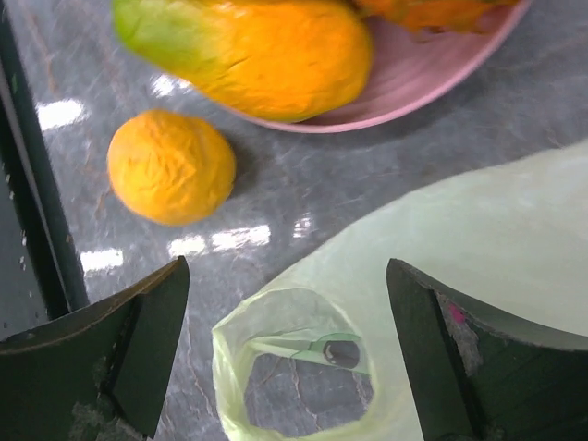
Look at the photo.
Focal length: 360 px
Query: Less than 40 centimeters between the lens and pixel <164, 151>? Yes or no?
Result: yes
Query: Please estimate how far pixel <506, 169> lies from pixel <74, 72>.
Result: approx 26.2 centimeters
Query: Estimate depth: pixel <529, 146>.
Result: About 19.0 centimeters.
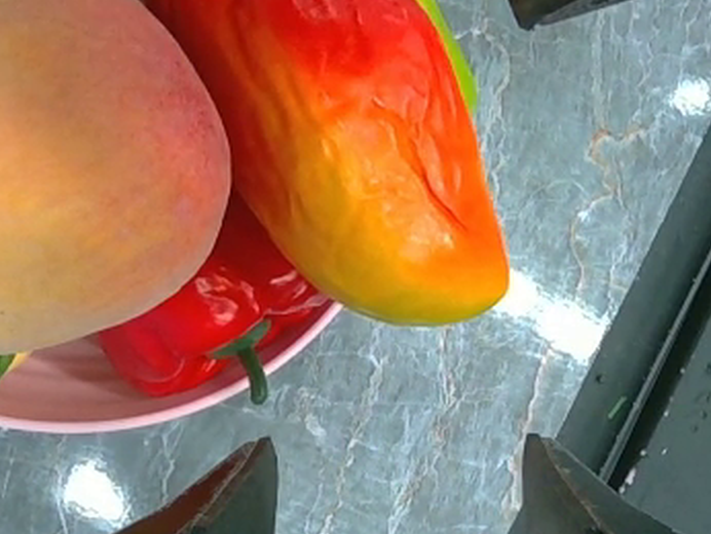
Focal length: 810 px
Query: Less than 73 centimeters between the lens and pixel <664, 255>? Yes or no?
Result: yes
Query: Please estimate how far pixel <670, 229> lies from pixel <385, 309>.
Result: approx 19.6 centimeters
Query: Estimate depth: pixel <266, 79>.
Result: About 16.7 centimeters.
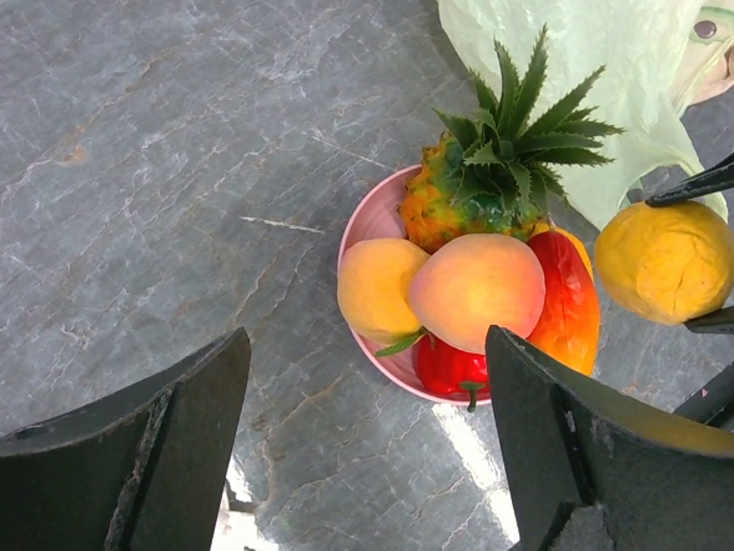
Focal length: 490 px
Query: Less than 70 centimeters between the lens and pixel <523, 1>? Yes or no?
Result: yes
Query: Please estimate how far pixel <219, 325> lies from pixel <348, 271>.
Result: approx 11.3 centimeters
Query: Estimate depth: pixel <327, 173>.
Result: About 41.8 centimeters.
